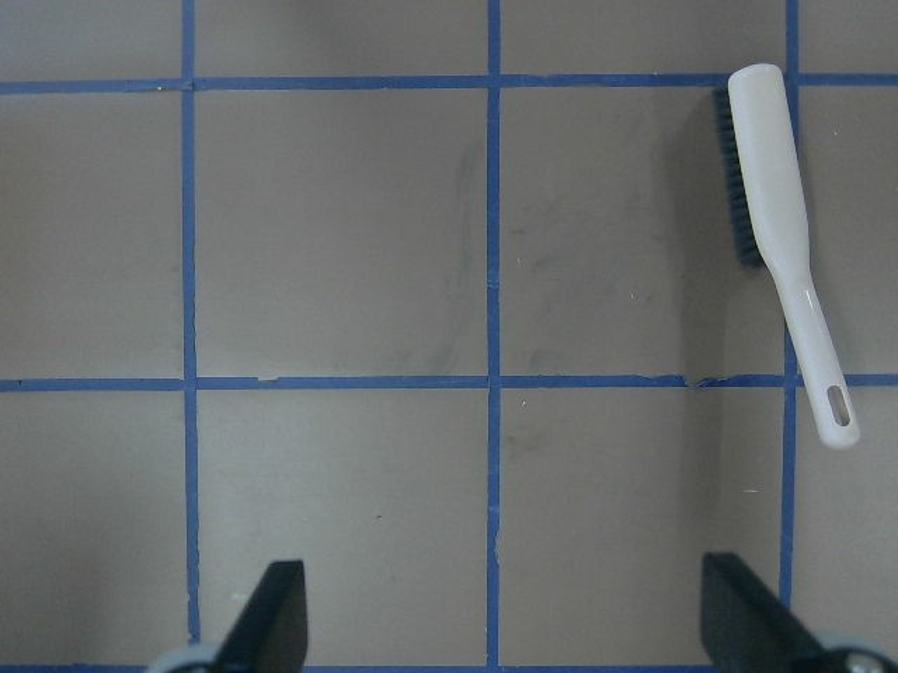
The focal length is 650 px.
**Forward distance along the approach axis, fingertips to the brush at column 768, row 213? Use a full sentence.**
The forward offset of the brush at column 768, row 213 from the gripper's fingertips along the tool axis is 0.319 metres.

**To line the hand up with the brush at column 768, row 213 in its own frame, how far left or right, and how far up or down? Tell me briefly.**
Shift 0.215 metres to the right and 0.118 metres up.

